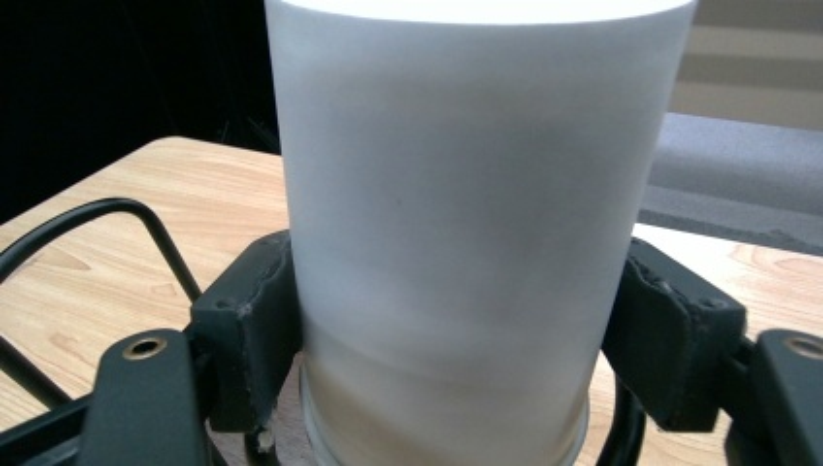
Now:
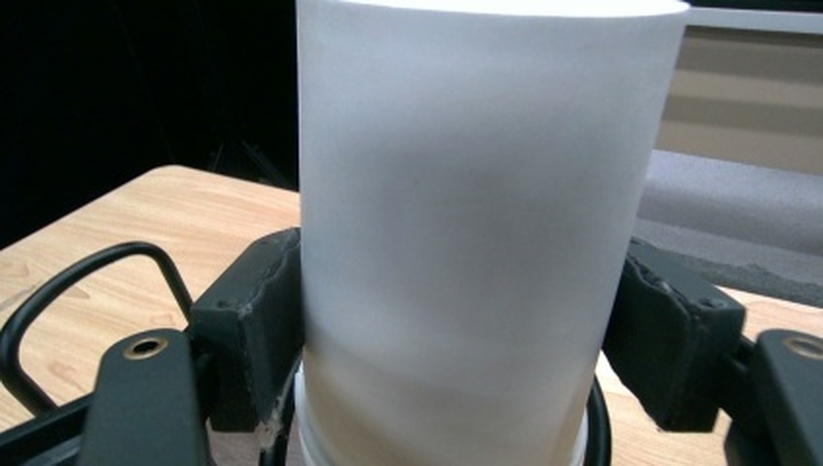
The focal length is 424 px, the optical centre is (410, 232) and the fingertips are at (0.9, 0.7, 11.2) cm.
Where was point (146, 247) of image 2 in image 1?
[133, 205]
